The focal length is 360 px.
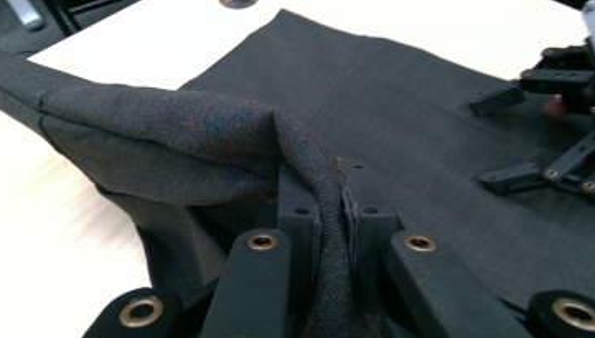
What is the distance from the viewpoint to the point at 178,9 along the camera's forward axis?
0.420 m

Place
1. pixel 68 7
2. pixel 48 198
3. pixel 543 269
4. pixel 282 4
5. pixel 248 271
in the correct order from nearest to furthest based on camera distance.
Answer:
pixel 248 271 < pixel 543 269 < pixel 48 198 < pixel 282 4 < pixel 68 7

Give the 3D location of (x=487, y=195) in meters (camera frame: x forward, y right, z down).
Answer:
(0.272, 0.143, 0.020)

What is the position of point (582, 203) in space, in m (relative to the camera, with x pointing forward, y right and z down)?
(0.265, 0.210, 0.026)

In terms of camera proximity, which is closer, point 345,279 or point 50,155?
point 345,279

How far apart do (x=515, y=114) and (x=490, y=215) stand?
0.112 meters

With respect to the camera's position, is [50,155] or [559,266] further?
[50,155]

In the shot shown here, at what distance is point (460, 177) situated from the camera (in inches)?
11.17

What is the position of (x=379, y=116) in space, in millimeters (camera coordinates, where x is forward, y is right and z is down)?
(322, 73, -47)

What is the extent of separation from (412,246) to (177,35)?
1.284 ft

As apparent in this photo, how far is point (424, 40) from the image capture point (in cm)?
38.2

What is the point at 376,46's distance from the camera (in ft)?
1.180

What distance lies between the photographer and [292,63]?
36.3 centimetres

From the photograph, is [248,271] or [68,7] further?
[68,7]

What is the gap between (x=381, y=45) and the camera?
36.0 cm

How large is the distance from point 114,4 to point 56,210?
0.870m

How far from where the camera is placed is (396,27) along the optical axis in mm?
394

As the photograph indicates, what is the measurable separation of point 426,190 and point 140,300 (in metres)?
0.250

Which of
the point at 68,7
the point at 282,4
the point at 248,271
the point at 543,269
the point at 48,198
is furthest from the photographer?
the point at 68,7

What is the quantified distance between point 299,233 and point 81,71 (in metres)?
0.379

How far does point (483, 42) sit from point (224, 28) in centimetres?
27.9

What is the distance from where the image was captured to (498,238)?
0.253 m

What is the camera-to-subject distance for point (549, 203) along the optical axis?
0.874 ft
